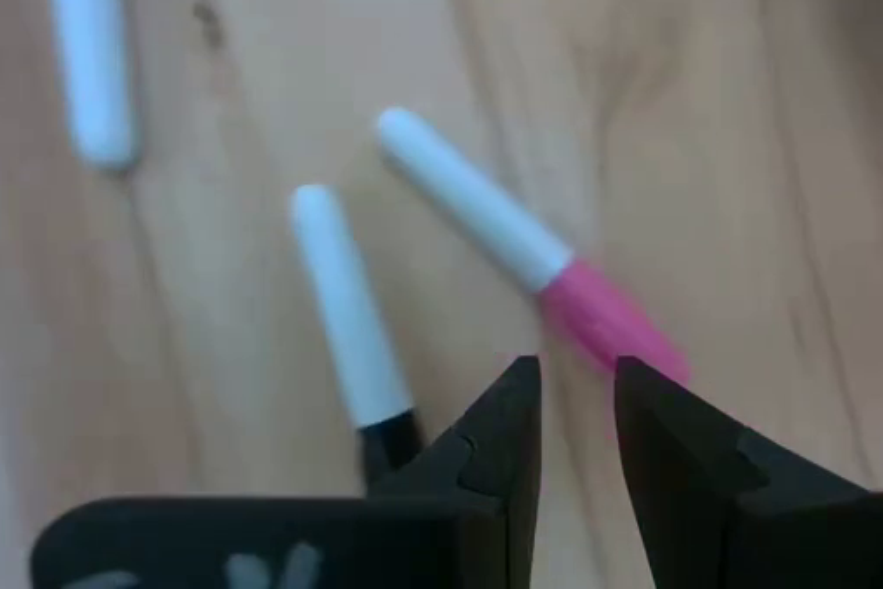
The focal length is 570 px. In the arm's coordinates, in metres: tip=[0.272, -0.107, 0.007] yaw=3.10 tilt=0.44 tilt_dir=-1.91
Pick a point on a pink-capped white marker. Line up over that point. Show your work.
Pink-capped white marker: at (584, 304)
Spot straight below the gripper: (556, 365)
Error right in the picture ≈ 0.004 m
Error up in the picture ≈ 0.013 m
Picture right, in the arm's axes = (cos(yaw), sin(yaw)) = (cos(3.10), sin(3.10)) = (-0.999, 0.042)
Picture up, in the arm's axes = (-sin(yaw), cos(yaw)) = (-0.042, -0.999)
Move = error right × picture right + error up × picture up = 0.004 × (-0.999, 0.042) + 0.013 × (-0.042, -0.999) = (-0.005, -0.013) m
Target = tip + move = (0.272, -0.107) + (-0.005, -0.013) = (0.267, -0.120) m
Distance to move = √((-0.005)² + (-0.013)²) = 0.014 m
Lined up to begin with (within 0.02 m)? 0.014 < 0.02, so yes
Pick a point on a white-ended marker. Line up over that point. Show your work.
White-ended marker: at (112, 154)
Spot straight below the gripper: (556, 365)
Error right in the picture ≈ -0.094 m
Error up in the picture ≈ 0.044 m
Picture right, in the arm's axes = (cos(yaw), sin(yaw)) = (cos(3.10), sin(3.10)) = (-0.999, 0.042)
Picture up, in the arm's axes = (-sin(yaw), cos(yaw)) = (-0.042, -0.999)
Move = error right × picture right + error up × picture up = -0.094 × (-0.999, 0.042) + 0.044 × (-0.042, -0.999) = (0.092, -0.048) m
Target = tip + move = (0.272, -0.107) + (0.092, -0.048) = (0.364, -0.155) m
Distance to move = √(0.092² + (-0.048)²) = 0.104 m
Lined up to begin with (within 0.02 m)? 0.104 ≥ 0.02, so no
